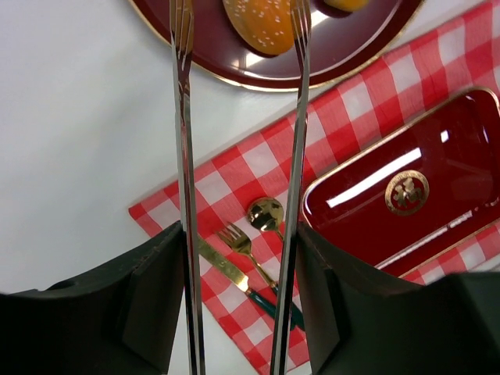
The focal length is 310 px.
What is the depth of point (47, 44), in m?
0.267
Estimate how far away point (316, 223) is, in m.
0.352
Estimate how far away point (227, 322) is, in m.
0.372
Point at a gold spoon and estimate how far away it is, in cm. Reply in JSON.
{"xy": [264, 214], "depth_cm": 32.5}
